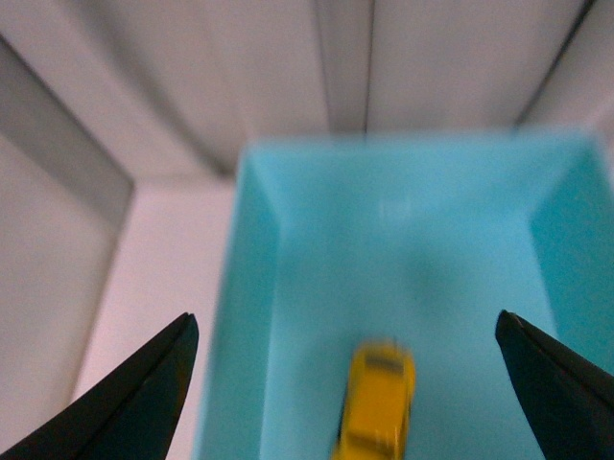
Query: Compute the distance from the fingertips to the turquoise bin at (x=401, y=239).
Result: 26.1 centimeters.
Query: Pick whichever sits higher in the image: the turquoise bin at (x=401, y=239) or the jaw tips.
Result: The turquoise bin at (x=401, y=239).
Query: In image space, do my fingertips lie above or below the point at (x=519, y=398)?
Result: Above.
